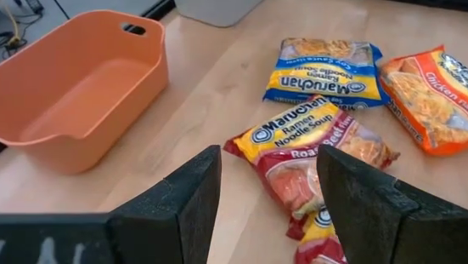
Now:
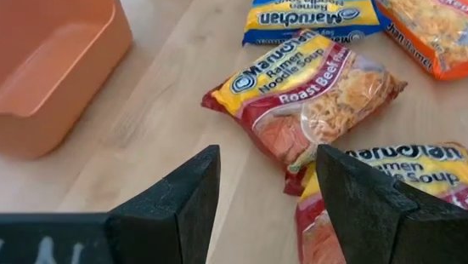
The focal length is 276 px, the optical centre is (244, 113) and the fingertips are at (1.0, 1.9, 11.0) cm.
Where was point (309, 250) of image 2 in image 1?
out of view
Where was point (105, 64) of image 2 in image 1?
[145, 100]
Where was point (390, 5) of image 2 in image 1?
[391, 84]
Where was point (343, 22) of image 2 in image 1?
[351, 94]
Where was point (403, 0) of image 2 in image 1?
[402, 81]
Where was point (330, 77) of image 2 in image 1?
[336, 140]
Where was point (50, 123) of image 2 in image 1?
[94, 145]
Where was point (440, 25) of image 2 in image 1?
[431, 108]
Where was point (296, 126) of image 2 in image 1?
[302, 179]
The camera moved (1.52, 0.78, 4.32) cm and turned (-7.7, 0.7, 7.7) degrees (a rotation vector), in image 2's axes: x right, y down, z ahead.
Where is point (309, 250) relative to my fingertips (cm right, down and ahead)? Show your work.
In image 1: out of view, so can't triangulate
Depth by eye ≈ 14.8 cm
Right of the camera = (x - centre x) × depth / focal length = (309 - 244) × 14.8 / 276 = 3.5 cm
Down from the camera = (y - centre y) × depth / focal length = (250 - 113) × 14.8 / 276 = 7.3 cm
Offset = (right, down, depth) - fingertips = (3.5, 7.3, 14.8) - (1.0, 1.9, 11.0) = (2.5, 5.4, 3.8) cm
Would closing now pinch that exact spot? no
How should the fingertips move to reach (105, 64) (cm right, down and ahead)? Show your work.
In image 1: (145, 100)
Lens distortion: small
Corrected for the turn = (145, 100) rotated by (7.7, -0.7, -7.7) degrees = (137, 76)
Shift in x = 137 - 105 = 32 px
Pixels from centre = 137 - 244 = -107 px
Depth = (focal length × move right - pixels from centre × move ahead) / shift = (276 × 1.52 - (-107) × 4.32) / 32 = (419.52 - (-462.24)) / 32 = 881.76 / 32 = 27.6 cm
Right of the camera = (x - centre x) × depth / focal length = (105 - 244) × 27.6 / 276 = -13.9 cm
Down from the camera = (y - centre y) × depth / focal length = (64 - 113) × 27.6 / 276 = -4.9 cm
Offset = (right, down, depth) - fingertips = (-13.9, -4.9, 27.6) - (1.0, 1.9, 11.0) = (-14.9, -6.8, 16.6) cm
Would closing now pinch that exact spot? no
